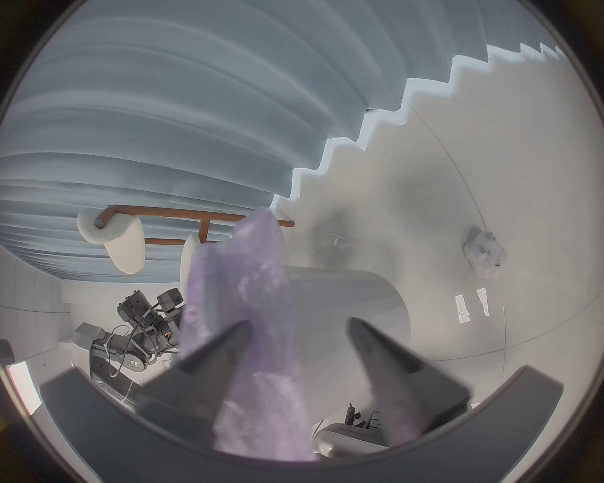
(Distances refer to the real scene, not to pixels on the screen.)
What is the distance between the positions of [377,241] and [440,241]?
0.180 metres

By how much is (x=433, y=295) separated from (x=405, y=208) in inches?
9.91

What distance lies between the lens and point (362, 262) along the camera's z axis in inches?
19.81

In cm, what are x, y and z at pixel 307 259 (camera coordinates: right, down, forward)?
(2.7, 7.6, 68.2)

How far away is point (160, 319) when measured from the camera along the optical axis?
22.1 centimetres

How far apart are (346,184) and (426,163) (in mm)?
270

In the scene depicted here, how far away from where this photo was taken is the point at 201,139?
0.431 meters

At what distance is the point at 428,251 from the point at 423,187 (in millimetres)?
175

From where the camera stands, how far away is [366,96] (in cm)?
38.8

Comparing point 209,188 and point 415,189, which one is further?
point 209,188

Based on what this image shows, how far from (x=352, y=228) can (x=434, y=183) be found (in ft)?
0.944

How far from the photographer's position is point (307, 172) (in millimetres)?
697

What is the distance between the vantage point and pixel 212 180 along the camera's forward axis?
0.595 m

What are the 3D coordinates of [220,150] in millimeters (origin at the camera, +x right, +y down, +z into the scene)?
(-280, -313, 482)

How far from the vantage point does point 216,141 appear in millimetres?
464

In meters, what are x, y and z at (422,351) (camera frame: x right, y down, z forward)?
(0.339, 0.306, 0.337)

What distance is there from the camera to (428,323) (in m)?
0.340

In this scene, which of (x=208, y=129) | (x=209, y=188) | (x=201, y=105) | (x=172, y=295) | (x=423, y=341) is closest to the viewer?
(x=172, y=295)

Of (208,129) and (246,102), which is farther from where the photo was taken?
(208,129)

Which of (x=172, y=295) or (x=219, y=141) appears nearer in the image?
(x=172, y=295)

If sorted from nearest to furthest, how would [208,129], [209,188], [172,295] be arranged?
[172,295] < [208,129] < [209,188]

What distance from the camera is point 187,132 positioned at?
39.5cm

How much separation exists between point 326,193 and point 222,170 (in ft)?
1.292
